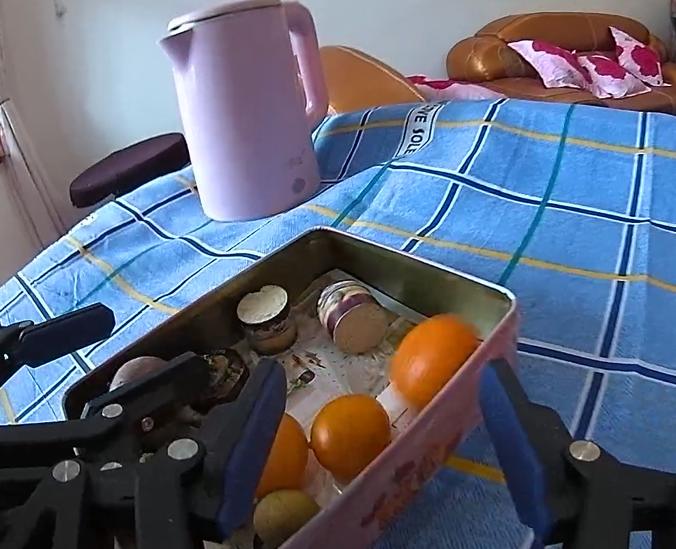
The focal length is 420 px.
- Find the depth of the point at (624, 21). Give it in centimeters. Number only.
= 216.9
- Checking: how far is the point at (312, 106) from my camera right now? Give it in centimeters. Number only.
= 47.9
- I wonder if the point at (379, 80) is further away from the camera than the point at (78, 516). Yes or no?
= Yes
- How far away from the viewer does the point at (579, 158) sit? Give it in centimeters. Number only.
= 32.1
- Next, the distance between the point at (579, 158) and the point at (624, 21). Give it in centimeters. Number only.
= 320.7
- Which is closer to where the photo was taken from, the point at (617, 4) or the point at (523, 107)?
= point at (523, 107)
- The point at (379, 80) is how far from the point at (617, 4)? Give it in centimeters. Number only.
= 291.7
